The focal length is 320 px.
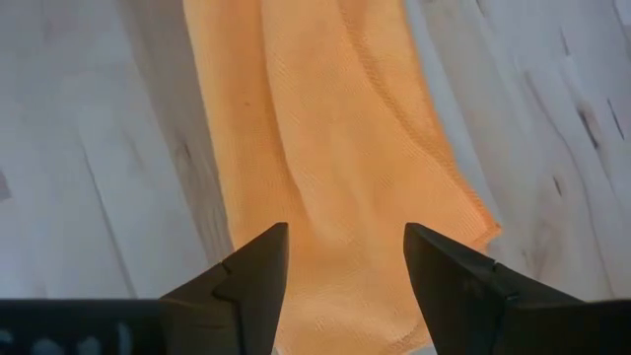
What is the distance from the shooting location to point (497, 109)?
202 mm

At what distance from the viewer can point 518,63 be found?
0.673 feet

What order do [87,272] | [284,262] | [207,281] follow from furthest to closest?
[87,272]
[284,262]
[207,281]

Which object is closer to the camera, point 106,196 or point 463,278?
point 463,278

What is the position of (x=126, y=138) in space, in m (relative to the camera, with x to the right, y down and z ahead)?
(-0.109, -0.023, 0.182)

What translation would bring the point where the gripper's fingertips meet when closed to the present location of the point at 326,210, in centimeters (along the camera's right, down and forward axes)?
(-0.5, -0.1, 7.2)

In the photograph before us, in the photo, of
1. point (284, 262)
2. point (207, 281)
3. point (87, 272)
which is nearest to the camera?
point (207, 281)

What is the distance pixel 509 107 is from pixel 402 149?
0.079 metres

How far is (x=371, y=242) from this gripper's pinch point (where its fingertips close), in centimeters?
8.0

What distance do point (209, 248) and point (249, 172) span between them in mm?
50

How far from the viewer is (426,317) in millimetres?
89

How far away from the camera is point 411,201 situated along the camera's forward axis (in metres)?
0.189

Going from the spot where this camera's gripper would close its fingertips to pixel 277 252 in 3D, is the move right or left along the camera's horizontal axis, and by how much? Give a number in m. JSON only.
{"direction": "left", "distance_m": 0.021}

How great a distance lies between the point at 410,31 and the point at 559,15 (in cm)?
10.4

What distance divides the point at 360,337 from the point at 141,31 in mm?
218

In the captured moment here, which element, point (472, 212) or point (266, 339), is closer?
point (266, 339)

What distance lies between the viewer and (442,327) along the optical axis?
8.1 centimetres

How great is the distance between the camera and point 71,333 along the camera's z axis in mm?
36

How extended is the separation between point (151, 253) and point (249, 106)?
101 millimetres

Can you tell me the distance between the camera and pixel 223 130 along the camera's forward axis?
186mm

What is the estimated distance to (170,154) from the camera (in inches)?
7.23

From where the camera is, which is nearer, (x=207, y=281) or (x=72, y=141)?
(x=207, y=281)

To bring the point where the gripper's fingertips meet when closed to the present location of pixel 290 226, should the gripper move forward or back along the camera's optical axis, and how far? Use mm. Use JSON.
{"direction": "forward", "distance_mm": 72}

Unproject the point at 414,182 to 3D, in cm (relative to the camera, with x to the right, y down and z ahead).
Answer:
(5.8, 0.2, 18.9)

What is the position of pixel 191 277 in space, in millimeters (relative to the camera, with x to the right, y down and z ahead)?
(-72, 56, 182)

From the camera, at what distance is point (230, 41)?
190 mm

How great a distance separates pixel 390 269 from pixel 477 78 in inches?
5.20
